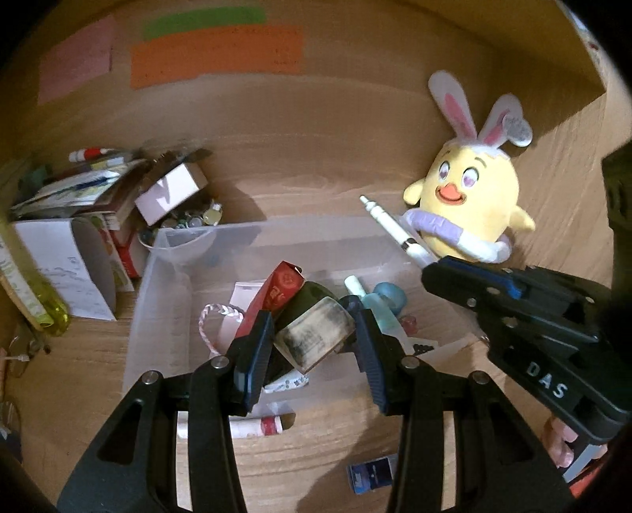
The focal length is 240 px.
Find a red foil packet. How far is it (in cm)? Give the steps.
Pixel: (286, 280)
Edge pixels: (256, 293), (278, 312)
Apparent size = sqrt((278 - 256)^2 + (312 - 293)^2) = 29 px
Actual size ≈ 2.3 cm
Distance = focal length * actual size / apparent size = 240 * 2.3 / 29 = 19.0 cm
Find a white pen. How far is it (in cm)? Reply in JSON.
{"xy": [418, 253], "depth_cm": 14.9}
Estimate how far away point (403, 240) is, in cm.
15.7
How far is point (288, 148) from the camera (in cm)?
29.3
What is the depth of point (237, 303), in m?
0.241
